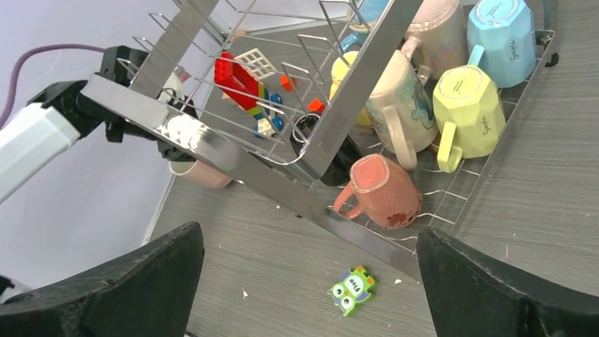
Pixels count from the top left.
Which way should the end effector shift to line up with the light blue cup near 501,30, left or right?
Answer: right
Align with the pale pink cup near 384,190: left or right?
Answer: right
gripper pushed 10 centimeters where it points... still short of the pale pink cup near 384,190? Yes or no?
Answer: yes
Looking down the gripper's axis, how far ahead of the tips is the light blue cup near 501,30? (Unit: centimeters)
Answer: approx. 34.5 centimeters
